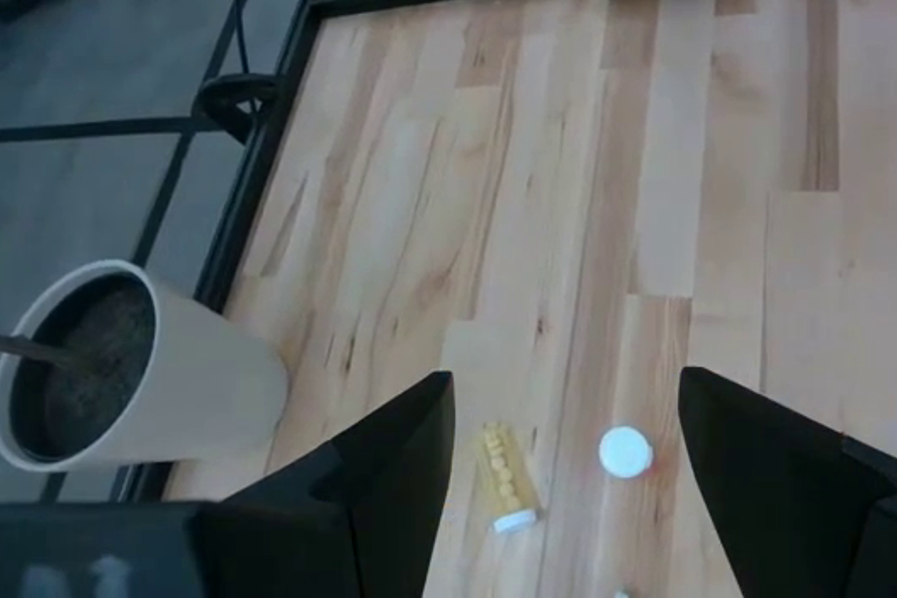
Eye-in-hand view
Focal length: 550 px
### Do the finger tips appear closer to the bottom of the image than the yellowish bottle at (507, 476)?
no

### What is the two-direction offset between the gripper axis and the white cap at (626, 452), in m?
right: 0.049 m, down: 0.121 m

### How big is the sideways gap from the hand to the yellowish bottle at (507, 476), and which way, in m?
left: 0.015 m

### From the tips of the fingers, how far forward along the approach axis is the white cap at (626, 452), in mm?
roughly 150 mm

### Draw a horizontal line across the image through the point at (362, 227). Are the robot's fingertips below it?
yes

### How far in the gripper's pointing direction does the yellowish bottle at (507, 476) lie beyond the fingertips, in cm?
roughly 20.8 cm

